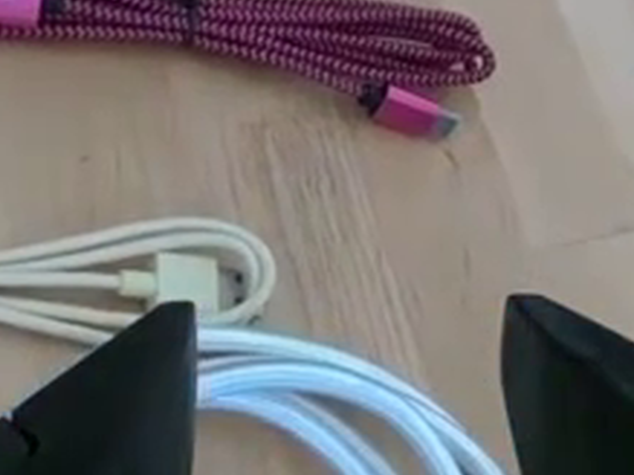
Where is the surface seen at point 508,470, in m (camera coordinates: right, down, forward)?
(0.047, 0.057, 0.239)

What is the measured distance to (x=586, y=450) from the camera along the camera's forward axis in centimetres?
8.7

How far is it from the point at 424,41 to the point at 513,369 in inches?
6.71

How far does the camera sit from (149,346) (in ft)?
0.291

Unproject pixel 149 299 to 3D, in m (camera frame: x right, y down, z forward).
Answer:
(-0.038, 0.014, 0.209)

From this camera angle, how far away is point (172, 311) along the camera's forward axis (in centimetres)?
9.9

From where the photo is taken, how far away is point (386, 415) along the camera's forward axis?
21.7 cm

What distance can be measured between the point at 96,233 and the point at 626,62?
19.3cm

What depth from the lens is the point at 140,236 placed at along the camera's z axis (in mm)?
211

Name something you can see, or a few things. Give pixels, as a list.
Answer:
- magenta USB cable [166, 13]

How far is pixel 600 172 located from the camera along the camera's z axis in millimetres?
289

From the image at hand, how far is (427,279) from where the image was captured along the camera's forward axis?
24.9cm

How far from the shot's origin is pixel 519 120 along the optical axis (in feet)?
0.930
